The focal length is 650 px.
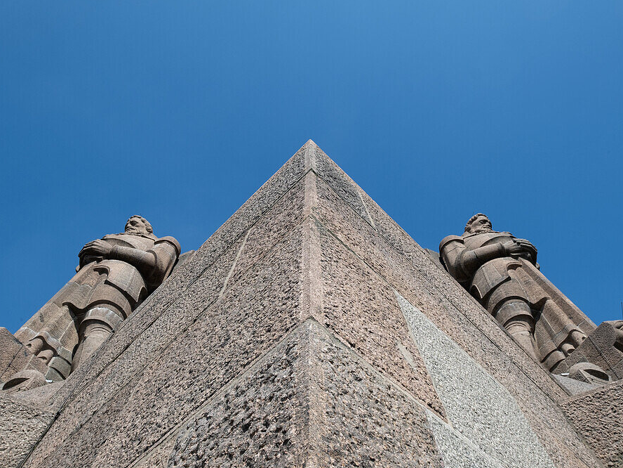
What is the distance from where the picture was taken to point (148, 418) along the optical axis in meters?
2.13

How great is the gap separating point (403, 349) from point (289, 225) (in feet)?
2.41

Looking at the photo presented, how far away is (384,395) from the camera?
179cm

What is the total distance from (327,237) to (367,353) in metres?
0.66

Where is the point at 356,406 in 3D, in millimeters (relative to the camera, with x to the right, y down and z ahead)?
(113, 432, 1635)

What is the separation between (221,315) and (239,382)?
636 mm

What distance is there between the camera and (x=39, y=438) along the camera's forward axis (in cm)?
307

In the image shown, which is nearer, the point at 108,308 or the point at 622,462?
the point at 622,462

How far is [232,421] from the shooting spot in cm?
168

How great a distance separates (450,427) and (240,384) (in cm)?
64

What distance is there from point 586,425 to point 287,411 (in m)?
2.32

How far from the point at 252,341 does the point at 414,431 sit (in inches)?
21.8

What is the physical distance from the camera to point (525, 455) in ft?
7.62

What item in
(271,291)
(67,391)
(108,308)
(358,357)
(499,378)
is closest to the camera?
(358,357)

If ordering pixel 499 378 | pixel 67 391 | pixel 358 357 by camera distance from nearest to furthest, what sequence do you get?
1. pixel 358 357
2. pixel 499 378
3. pixel 67 391

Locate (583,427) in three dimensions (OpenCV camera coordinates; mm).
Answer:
(1356, 965, 3264)

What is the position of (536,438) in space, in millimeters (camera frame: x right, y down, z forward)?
(900, 816, 2615)

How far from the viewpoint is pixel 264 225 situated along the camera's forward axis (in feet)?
9.57

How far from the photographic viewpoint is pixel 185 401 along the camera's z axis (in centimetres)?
199

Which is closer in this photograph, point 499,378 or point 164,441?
point 164,441

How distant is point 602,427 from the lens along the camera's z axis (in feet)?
10.5

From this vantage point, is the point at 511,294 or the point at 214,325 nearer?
the point at 214,325

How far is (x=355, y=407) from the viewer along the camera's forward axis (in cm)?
163
